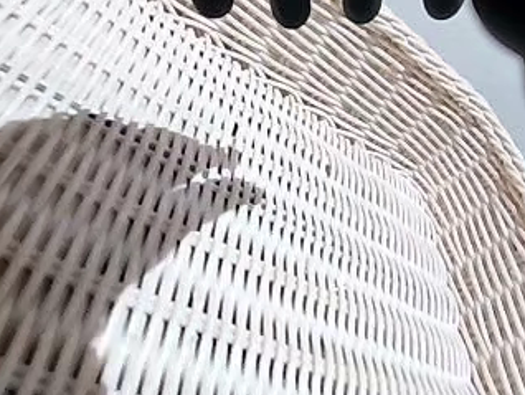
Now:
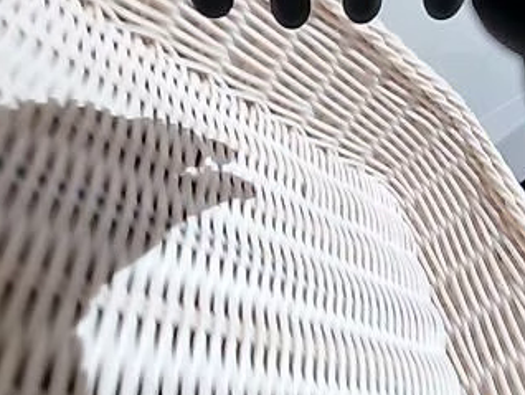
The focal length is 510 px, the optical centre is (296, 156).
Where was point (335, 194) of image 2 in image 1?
[362, 181]
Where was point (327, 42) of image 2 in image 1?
[354, 39]
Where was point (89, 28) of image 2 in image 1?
[152, 18]
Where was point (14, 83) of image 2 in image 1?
[89, 49]
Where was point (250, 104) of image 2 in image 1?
[284, 94]
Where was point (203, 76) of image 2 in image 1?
[245, 66]
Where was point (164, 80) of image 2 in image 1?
[210, 66]
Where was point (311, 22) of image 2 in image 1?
[342, 22]
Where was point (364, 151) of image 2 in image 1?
[390, 145]
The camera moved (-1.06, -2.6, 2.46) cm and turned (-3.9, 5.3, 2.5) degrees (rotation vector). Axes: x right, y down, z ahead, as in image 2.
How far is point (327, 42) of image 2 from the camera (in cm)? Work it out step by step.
In image 1: (354, 39)
Lens distortion: small
With the camera's turn undone = (354, 39) rotated by (3.9, -5.3, -2.5) degrees = (301, 1)
Disparity in y = 1 - 42 = -41 px
Pixels from centre = 1 - 156 = -155 px
Depth = (focal length * move down - pixels from centre * move ahead) / disparity = (510 * (-2.6) - (-155) * 2.46) / (-41) = (-1326 - (-381.3)) / (-41) = -944.7 / (-41) = 23.0 cm
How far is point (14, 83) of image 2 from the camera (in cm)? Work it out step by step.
In image 1: (89, 49)
Lens distortion: small
With the camera's turn undone = (89, 49) rotated by (3.9, -5.3, -2.5) degrees = (22, 17)
Disparity in y = 17 - 83 = -66 px
Pixels from centre = 17 - 156 = -139 px
Depth = (focal length * move down - pixels from centre * move ahead) / disparity = (510 * (-2.6) - (-139) * 2.46) / (-66) = (-1326 - (-341.94)) / (-66) = -984.06 / (-66) = 14.9 cm
